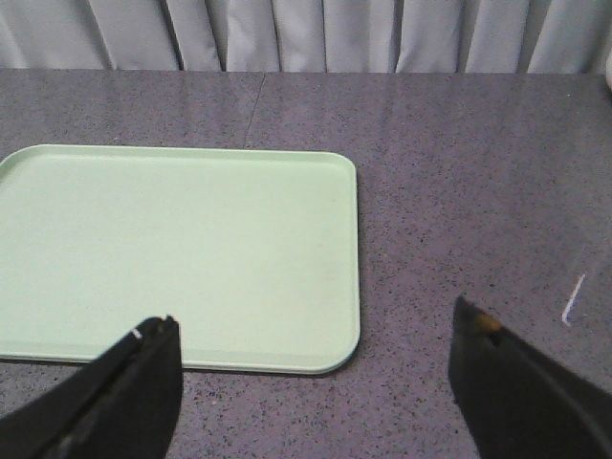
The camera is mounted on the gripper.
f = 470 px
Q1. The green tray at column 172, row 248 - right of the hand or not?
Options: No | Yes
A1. No

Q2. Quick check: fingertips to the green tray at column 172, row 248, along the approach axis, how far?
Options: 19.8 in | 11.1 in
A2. 11.1 in

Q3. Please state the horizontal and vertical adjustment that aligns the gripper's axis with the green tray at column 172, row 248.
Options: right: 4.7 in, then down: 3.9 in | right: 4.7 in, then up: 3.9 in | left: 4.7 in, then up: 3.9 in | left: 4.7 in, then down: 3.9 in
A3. left: 4.7 in, then down: 3.9 in

